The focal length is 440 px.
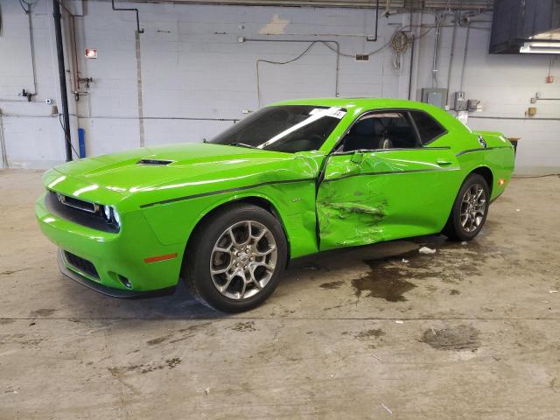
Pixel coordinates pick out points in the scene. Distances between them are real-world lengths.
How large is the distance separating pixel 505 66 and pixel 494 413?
9.40 metres

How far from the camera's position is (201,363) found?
7.48ft

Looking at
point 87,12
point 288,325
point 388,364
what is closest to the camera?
point 388,364

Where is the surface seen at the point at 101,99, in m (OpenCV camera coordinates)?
(-3.79, -2.35, 9.32)

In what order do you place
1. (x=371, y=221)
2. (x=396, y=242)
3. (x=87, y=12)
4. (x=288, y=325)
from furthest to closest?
(x=87, y=12) → (x=396, y=242) → (x=371, y=221) → (x=288, y=325)

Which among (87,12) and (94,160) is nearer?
(94,160)

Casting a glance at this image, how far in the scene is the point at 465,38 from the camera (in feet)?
30.7

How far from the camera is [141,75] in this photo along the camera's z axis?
30.3ft

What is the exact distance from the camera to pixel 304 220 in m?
2.97

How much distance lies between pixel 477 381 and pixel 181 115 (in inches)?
334

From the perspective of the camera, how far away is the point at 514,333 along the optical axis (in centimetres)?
258

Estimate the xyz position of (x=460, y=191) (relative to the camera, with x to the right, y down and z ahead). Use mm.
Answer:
(1681, -175, 4078)

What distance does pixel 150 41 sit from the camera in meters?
9.12

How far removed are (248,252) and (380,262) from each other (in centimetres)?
150

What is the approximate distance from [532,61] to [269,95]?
5676 millimetres

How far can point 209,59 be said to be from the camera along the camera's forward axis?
923cm

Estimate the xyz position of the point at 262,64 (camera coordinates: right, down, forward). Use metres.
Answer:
(-0.36, -3.09, 9.30)

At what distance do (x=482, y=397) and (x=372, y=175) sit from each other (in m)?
1.72

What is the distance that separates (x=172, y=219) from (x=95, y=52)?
8171 mm

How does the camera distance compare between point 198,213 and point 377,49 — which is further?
point 377,49

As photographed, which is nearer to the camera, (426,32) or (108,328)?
(108,328)

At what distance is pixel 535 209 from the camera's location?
239 inches

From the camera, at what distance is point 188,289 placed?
8.82 ft
